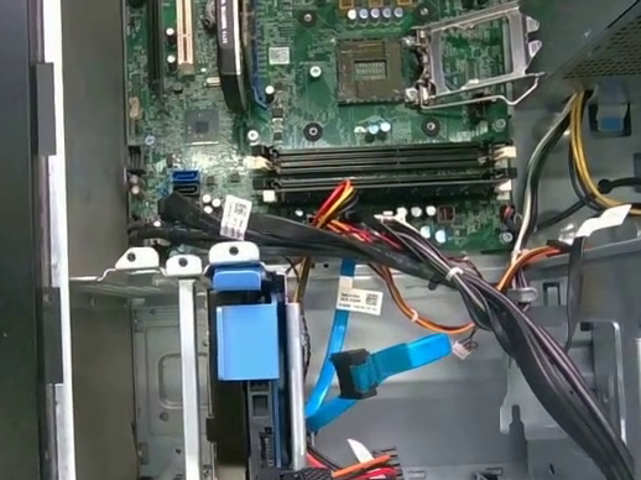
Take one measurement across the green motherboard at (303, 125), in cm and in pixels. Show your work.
Physical size ~ 24.2 cm
Edges: (128, 125), (509, 125)
Size in pixels = 509 - 128 = 381 px
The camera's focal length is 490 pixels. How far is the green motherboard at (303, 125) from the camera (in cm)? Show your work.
Distance = focal length * physical size / size in pixels = 490 * 24.2 / 381 = 31.1 cm
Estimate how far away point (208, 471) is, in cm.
17.5
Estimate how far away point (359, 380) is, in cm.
22.2
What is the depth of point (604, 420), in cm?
19.9
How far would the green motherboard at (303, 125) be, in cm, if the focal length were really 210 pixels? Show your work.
Distance = focal length * physical size / size in pixels = 210 * 24.2 / 381 = 13.3 cm
